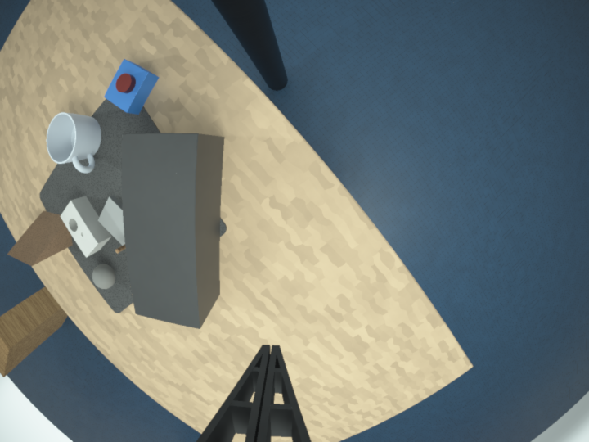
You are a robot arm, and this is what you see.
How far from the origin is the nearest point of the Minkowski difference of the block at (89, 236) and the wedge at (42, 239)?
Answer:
About 20 mm
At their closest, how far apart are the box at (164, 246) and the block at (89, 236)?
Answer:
About 100 mm
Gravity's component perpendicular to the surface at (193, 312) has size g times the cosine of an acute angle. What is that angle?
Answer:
About 1°
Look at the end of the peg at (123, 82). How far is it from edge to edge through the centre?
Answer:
About 27 mm
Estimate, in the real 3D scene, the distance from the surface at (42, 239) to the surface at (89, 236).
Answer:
About 117 mm
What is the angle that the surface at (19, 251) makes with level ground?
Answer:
About 63°
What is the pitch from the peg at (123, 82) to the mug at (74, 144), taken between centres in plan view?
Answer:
About 129 mm
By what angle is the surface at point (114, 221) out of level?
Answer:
About 0°
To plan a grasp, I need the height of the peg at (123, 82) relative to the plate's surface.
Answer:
About 11 mm
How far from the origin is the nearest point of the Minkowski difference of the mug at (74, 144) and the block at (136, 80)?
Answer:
About 47 mm
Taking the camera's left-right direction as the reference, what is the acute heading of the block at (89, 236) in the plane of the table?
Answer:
About 54°
